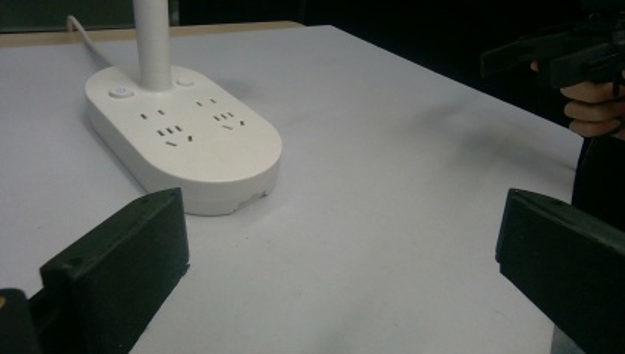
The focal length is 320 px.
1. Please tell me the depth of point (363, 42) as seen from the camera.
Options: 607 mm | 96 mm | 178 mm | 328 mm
607 mm
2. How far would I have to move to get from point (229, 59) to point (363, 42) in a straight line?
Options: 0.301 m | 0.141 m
0.301 m
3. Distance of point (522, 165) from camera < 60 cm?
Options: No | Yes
Yes
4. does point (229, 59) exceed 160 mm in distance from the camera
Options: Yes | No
Yes
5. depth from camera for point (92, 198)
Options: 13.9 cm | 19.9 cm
19.9 cm
